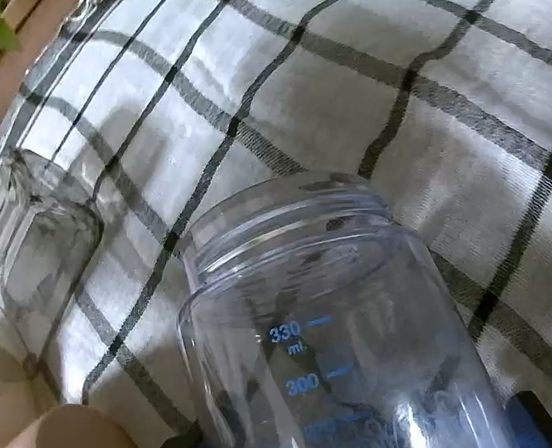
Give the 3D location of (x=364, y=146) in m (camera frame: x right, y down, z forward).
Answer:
(0.030, -0.028, 0.135)

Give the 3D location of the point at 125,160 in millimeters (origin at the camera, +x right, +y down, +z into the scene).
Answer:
(-74, -32, 181)

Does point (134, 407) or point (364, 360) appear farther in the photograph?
point (134, 407)

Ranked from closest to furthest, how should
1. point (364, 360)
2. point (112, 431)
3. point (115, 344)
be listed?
1. point (364, 360)
2. point (112, 431)
3. point (115, 344)

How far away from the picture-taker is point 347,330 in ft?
0.259

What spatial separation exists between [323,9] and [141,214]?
0.393 ft

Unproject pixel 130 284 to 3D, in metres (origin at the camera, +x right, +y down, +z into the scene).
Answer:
(-0.063, 0.023, 0.161)

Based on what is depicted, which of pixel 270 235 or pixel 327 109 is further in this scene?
pixel 327 109

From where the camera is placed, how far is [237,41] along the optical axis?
0.175 m

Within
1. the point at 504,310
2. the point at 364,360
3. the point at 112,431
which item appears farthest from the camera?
the point at 112,431

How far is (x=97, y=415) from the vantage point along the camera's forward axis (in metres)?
0.137

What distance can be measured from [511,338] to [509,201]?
0.145 ft

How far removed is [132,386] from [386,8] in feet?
0.628

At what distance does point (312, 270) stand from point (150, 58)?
0.173 m

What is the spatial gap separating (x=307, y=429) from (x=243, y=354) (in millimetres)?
21

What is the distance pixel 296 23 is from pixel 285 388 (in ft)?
0.504

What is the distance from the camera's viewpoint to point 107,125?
19.6 centimetres

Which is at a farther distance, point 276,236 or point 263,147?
point 263,147

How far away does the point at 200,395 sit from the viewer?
0.295ft

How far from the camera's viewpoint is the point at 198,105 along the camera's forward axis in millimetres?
172

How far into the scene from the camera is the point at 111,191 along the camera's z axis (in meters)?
0.180

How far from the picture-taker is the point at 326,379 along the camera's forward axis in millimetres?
75

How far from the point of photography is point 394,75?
0.455 ft
